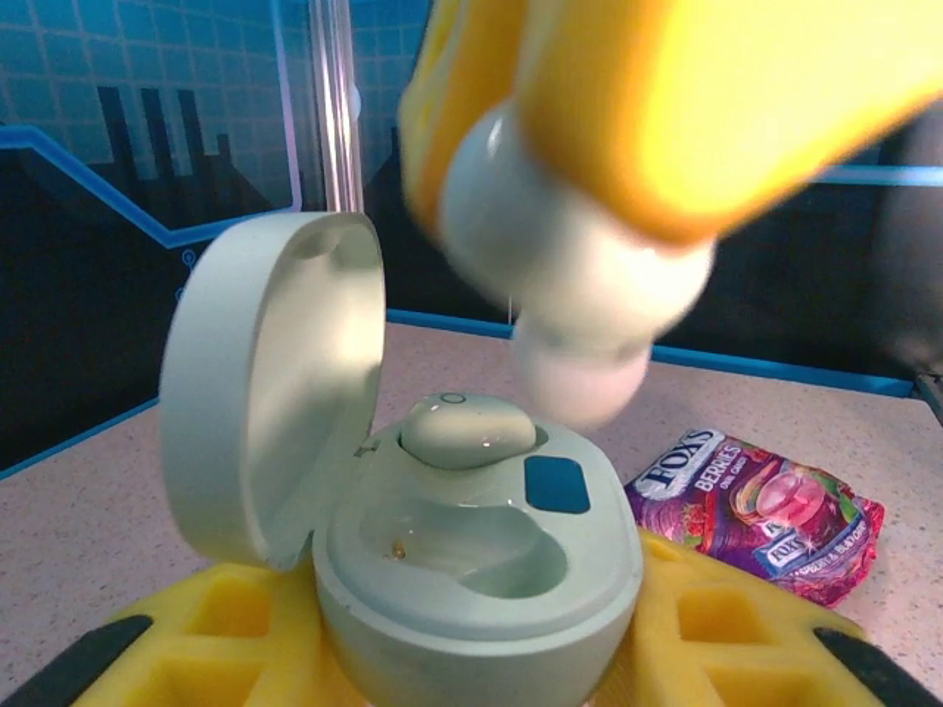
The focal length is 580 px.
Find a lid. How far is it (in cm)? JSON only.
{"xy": [273, 357], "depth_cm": 7.1}
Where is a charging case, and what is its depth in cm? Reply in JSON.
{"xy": [430, 582], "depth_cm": 5.9}
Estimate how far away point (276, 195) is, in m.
0.74
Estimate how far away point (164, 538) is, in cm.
38.7
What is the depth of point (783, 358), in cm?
67.3
